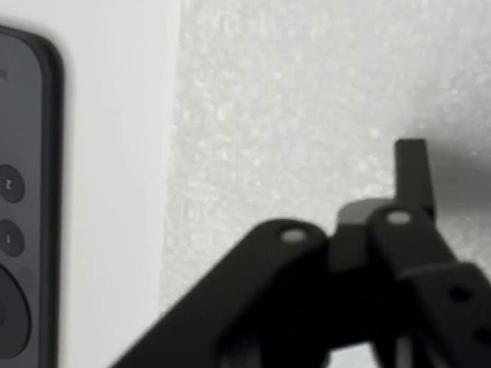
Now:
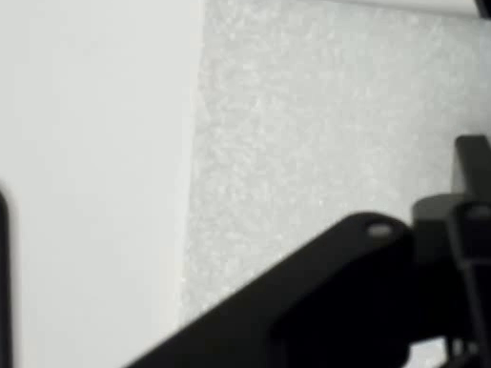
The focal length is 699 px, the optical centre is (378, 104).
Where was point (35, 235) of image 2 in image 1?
[91, 100]
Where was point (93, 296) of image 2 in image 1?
[149, 171]
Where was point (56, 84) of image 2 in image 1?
out of view
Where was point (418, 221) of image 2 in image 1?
on the gripper
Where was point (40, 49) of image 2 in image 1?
out of view
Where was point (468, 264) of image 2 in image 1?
on the gripper
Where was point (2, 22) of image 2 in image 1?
out of view
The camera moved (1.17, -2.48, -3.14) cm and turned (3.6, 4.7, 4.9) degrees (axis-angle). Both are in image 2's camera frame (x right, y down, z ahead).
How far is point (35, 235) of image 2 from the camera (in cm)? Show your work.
In image 1: (91, 100)
Lens distortion: small
With the camera's turn undone = (91, 100) rotated by (-3.6, -4.7, -4.9) degrees = (23, 173)
Shift in y = 173 - 235 = -62 px
Pixels from centre = 173 - 104 = 69 px
Depth = (focal length · move down - pixels from centre · move ahead) / shift = (699 · (-2.48) - 69 · (-3.14)) / (-62) = (-1733.52 - (-216.66)) / (-62) = -1516.86 / (-62) = 24.5 cm
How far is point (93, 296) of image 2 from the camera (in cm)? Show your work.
In image 1: (149, 171)
Lens distortion: small
With the camera's turn undone = (149, 171) rotated by (-3.6, -4.7, -4.9) degrees = (90, 241)
Shift in y = 241 - 296 = -55 px
Pixels from centre = 241 - 104 = 137 px
Depth = (focal length · move down - pixels from centre · move ahead) / shift = (699 · (-2.48) - 137 · (-3.14)) / (-55) = (-1733.52 - (-430.18)) / (-55) = -1303.34 / (-55) = 23.7 cm
